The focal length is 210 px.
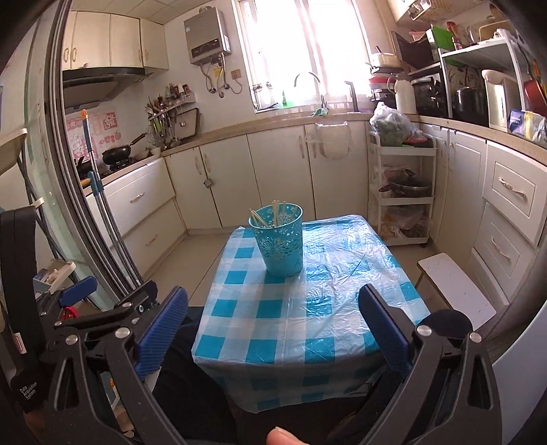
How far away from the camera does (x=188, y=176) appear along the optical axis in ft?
4.782

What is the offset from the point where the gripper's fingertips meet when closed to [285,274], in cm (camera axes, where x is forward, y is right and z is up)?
(39.7, 3.0, -7.6)

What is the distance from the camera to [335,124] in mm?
1006

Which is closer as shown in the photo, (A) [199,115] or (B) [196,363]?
(B) [196,363]

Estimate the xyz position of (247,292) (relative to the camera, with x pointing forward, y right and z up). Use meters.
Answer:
(0.506, -0.064, -0.157)

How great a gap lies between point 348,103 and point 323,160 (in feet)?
2.396

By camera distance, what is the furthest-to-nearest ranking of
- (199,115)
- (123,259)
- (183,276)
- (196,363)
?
(199,115), (183,276), (123,259), (196,363)

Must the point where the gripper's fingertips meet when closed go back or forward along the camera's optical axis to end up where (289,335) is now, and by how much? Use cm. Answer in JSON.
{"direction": "forward", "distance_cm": 24.5}

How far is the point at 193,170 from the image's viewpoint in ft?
4.671

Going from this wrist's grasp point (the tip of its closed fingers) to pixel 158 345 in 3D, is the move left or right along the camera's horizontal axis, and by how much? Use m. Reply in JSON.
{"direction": "left", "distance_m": 0.054}

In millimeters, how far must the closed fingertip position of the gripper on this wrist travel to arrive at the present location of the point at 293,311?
332

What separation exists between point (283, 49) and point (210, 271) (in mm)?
1889

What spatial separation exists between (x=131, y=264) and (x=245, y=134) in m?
0.998

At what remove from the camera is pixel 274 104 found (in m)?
1.592

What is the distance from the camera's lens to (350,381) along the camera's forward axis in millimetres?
356

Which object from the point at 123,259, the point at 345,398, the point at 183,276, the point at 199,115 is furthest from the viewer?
the point at 199,115

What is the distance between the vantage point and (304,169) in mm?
1268

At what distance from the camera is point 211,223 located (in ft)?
5.417

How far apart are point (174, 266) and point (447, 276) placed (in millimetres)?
1603

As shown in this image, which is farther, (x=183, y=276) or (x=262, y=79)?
(x=262, y=79)

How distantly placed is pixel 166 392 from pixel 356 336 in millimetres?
381

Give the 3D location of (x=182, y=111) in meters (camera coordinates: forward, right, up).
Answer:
(1.653, -0.868, 1.133)

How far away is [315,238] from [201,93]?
1.766 meters

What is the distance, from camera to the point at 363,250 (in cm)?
55.6

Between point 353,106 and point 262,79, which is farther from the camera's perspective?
point 262,79

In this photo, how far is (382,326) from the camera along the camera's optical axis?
84 mm

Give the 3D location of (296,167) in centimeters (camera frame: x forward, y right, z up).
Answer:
(126.8, 14.5, 38.9)
